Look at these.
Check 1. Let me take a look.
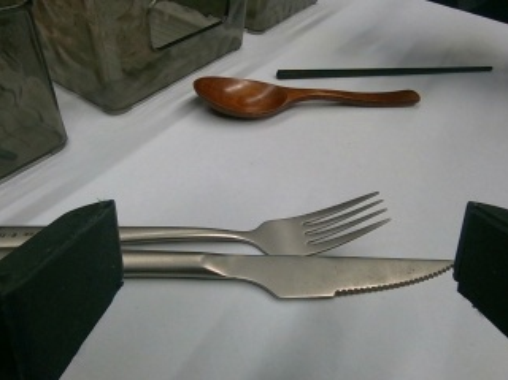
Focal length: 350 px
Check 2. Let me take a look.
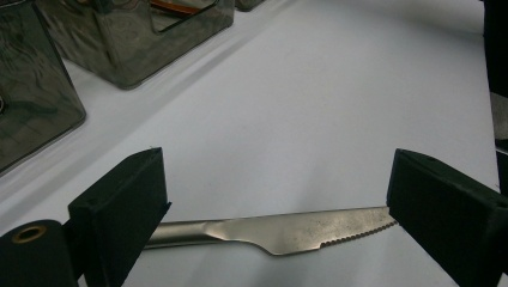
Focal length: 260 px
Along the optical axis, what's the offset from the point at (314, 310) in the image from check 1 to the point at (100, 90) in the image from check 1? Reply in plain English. My estimate is 6.3 centimetres.
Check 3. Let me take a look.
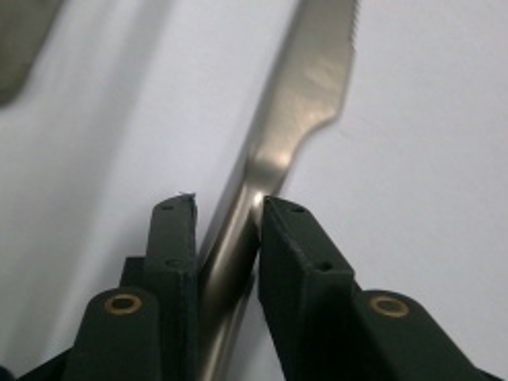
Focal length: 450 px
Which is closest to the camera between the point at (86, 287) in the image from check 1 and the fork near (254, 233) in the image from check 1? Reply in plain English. The point at (86, 287) in the image from check 1, it seems.
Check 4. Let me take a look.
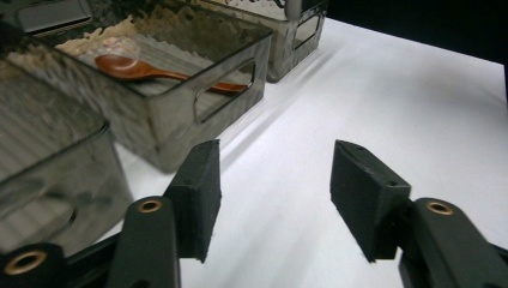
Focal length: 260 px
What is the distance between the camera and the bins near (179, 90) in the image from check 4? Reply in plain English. I'd say 17.4 centimetres.
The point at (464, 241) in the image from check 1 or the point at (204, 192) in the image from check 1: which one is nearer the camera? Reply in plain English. The point at (464, 241) in the image from check 1 is closest.
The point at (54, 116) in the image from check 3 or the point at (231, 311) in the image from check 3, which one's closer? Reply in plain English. Pretty sure it's the point at (231, 311) in the image from check 3.
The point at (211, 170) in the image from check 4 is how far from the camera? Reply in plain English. The camera is 8.7 centimetres from the point at (211, 170) in the image from check 4.
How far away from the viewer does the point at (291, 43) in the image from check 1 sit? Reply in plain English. That's 33.1 centimetres.
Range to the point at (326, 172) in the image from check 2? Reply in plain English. 16.9 centimetres, roughly.
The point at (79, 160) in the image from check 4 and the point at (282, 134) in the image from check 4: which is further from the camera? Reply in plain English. I think the point at (282, 134) in the image from check 4.
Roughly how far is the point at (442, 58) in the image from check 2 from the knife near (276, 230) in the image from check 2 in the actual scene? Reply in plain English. Around 28.4 centimetres, point to point.
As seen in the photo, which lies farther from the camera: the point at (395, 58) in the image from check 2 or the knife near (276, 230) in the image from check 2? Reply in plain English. The point at (395, 58) in the image from check 2, by depth.
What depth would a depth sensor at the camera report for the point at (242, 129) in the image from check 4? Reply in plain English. Somewhere near 25.9 centimetres.
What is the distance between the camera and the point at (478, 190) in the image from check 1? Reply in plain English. 22.0 centimetres.
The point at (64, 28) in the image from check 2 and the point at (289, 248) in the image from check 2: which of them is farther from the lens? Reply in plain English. The point at (64, 28) in the image from check 2 is the more distant one.
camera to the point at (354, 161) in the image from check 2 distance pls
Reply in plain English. The camera is 17.7 centimetres from the point at (354, 161) in the image from check 2.
